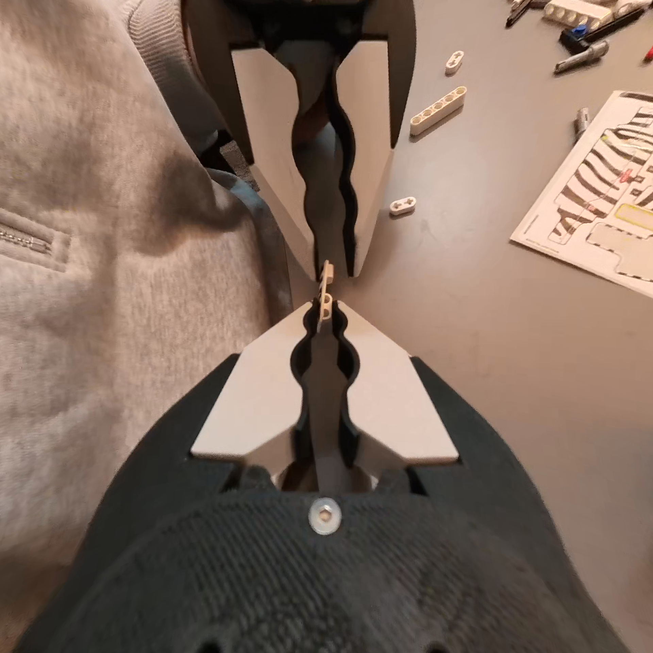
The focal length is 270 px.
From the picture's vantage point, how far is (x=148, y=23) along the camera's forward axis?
0.169 meters

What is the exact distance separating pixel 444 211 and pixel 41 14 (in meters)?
0.212

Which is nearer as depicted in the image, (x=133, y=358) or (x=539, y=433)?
(x=539, y=433)

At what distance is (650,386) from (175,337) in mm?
221

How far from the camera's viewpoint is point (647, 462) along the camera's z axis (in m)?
0.107

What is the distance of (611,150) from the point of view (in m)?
0.141

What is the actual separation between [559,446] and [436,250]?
0.108 metres

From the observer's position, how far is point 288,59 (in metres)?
0.135

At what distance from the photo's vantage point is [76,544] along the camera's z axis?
110 millimetres

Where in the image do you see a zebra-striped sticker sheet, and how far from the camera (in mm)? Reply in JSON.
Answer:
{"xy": [600, 198], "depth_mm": 138}

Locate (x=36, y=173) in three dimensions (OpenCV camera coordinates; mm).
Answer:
(-127, -67, 120)

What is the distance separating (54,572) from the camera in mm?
106

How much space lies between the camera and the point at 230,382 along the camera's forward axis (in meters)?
0.083

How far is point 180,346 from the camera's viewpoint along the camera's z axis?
15.2cm

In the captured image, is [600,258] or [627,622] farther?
[600,258]

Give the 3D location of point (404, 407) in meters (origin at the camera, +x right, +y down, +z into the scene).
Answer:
(0.021, 0.022, 0.076)

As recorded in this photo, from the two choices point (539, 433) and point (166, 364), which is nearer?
point (539, 433)

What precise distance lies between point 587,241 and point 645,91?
100mm
